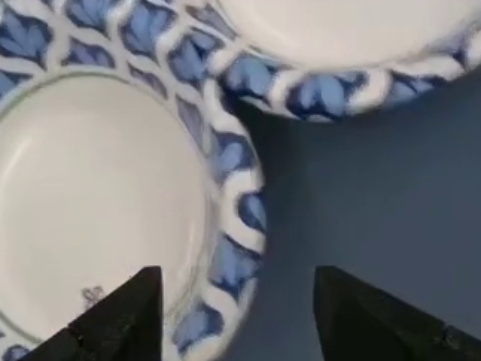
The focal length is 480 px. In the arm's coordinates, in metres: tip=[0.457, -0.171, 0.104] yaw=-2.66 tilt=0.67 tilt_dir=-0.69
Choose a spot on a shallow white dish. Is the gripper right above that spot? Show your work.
Shallow white dish: pixel (64, 215)
Where the gripper would land: (290, 309)
Error right in the picture ≈ -0.106 m
Error up in the picture ≈ 0.046 m
Picture right, in the arm's axes = (cos(yaw), sin(yaw)) = (cos(-2.66), sin(-2.66)) = (-0.886, -0.463)
Picture up, in the arm's axes = (-sin(yaw), cos(yaw)) = (0.463, -0.886)
Move = error right × picture right + error up × picture up = -0.106 × (-0.886, -0.463) + 0.046 × (0.463, -0.886) = (0.115, 0.008) m
New position = tip + move = (0.457, -0.171) + (0.115, 0.008) = (0.572, -0.163) m
Length of the move = √(0.115² + 0.008²) = 0.115 m
Lined up (within 0.02 m)? 0.115 ≥ 0.02, so no
